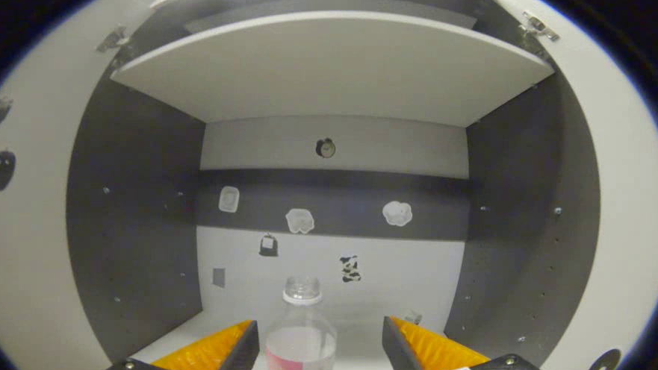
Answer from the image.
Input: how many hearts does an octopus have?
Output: An octopus has three hearts.
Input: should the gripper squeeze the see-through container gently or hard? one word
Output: Gently
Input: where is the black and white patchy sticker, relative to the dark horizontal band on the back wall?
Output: below the dark band
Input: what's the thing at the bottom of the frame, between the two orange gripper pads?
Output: It's a clear bottle with something pink in its lower part.
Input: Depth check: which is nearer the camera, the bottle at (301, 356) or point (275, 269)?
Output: The bottle at (301, 356).
